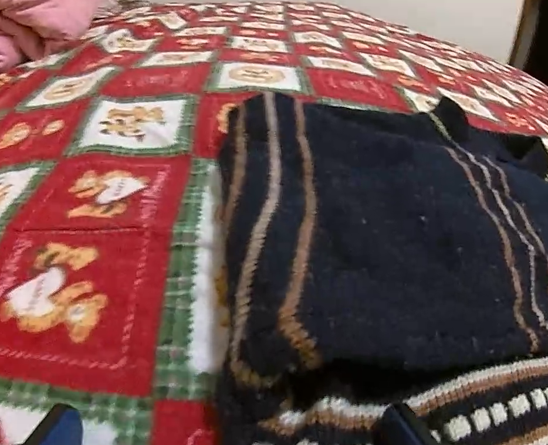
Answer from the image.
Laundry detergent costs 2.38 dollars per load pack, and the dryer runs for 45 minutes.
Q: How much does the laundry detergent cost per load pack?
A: 2.38 dollars
Q: is pixel (152, 37) further away than 40 inches from cam
A: No
Q: depth of pixel (244, 330)
A: Around 4.1 inches
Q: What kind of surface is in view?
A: a bed with a patterned cover
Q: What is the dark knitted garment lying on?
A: the red, white and green checked cover
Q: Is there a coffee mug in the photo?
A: no
